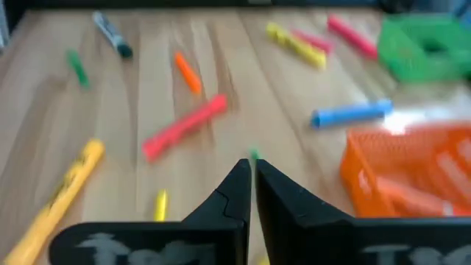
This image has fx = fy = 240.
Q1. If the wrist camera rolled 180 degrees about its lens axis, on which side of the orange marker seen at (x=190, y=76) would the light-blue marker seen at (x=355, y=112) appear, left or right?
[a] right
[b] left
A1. b

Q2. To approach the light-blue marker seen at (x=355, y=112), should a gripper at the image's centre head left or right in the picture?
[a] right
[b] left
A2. a

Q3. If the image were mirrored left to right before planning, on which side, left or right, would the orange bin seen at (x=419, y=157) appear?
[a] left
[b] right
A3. a

